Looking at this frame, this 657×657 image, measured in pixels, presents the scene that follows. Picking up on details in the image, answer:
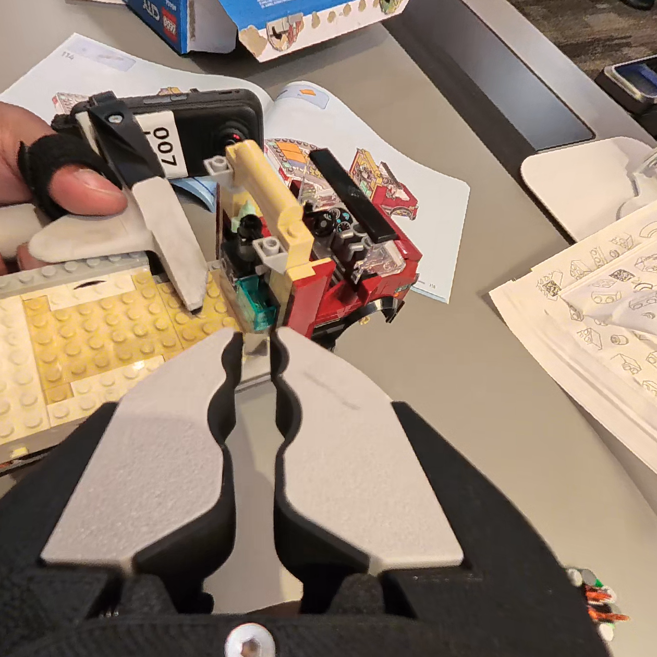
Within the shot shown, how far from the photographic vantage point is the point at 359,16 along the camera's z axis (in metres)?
0.396

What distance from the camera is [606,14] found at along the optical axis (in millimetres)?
2995

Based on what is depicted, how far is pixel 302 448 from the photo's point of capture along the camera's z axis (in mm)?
82

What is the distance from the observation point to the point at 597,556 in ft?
0.817

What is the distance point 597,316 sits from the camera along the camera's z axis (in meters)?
0.317

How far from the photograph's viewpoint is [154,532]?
2.40 inches

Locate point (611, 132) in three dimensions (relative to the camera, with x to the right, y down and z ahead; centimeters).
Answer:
(26.5, -18.6, 48.4)

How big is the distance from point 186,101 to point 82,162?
0.356 feet

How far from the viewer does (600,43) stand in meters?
2.774

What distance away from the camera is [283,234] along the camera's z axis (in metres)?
0.124

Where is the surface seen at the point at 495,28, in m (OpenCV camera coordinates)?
(0.174, -0.330, 0.539)

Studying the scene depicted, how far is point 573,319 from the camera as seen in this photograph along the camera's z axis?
1.066ft

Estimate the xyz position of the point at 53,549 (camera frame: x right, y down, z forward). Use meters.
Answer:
(-0.043, 0.034, 0.056)

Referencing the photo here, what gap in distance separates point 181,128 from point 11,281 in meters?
0.147

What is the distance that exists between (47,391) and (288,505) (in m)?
0.099

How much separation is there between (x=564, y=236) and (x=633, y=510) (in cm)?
21.3
